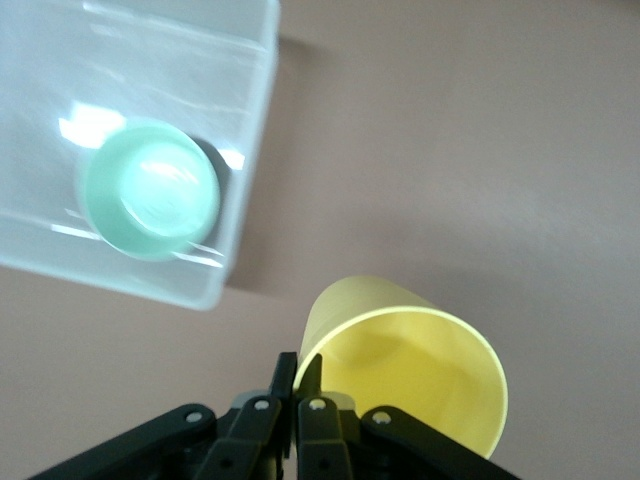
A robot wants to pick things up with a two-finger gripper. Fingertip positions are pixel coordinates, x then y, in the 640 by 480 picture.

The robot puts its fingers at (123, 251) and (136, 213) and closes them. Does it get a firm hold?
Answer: No

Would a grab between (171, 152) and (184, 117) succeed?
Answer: Yes

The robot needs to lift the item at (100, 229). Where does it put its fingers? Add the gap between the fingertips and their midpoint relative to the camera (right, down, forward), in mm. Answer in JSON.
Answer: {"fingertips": [[76, 168], [131, 192]], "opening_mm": 56, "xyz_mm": [-208, -61, 366]}

